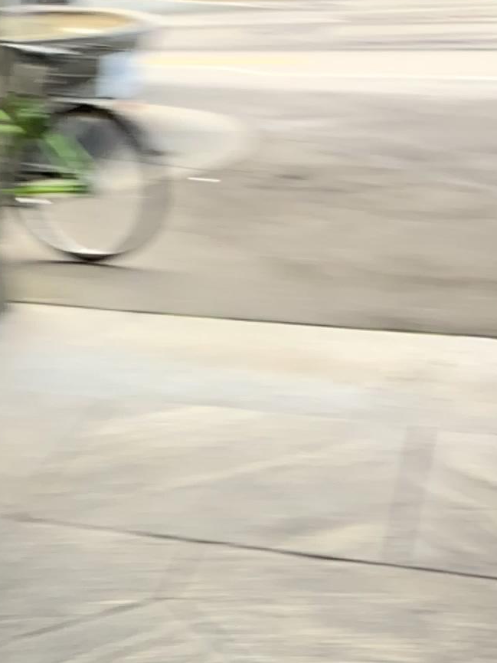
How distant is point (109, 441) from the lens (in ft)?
11.9

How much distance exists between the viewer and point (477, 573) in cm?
292

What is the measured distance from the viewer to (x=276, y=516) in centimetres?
319

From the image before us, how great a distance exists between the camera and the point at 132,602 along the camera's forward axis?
2.74 metres

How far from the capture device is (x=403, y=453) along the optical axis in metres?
3.61

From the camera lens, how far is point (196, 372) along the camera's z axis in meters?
4.27

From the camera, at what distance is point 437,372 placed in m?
4.32
